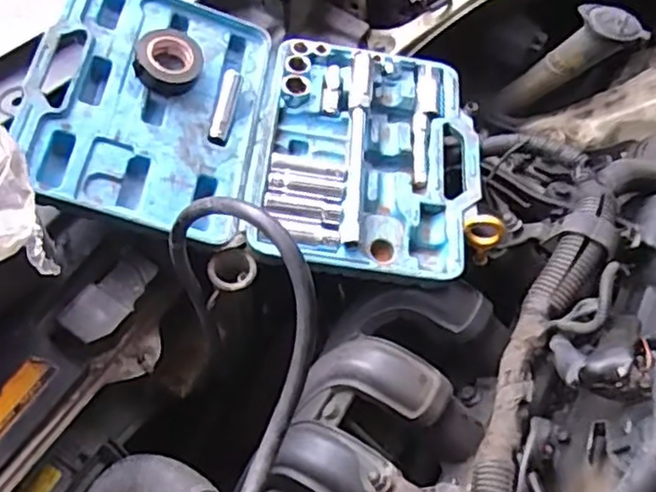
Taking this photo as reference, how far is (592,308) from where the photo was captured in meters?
0.522

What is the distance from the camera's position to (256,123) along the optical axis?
0.592 m

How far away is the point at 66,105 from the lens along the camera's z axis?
0.532m

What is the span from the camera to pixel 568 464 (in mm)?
522

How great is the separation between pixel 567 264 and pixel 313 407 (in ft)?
0.742

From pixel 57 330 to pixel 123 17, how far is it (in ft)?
0.955

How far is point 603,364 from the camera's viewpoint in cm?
45.0

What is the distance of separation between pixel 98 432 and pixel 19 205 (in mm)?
273

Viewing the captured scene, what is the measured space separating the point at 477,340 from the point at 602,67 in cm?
44.3

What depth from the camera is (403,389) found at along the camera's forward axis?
0.533 meters

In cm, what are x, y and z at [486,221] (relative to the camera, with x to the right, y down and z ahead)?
(12.6, -2.1, 56.8)

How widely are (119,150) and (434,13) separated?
38.3cm

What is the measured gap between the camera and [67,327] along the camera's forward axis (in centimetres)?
50.6

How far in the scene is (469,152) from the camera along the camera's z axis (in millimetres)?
625

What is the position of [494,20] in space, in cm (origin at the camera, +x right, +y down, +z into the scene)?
(17.6, -24.3, 74.2)

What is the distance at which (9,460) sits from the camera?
473 mm

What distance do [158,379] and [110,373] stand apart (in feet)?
0.229

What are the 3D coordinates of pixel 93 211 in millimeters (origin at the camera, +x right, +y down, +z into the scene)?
(-182, -27, 502)
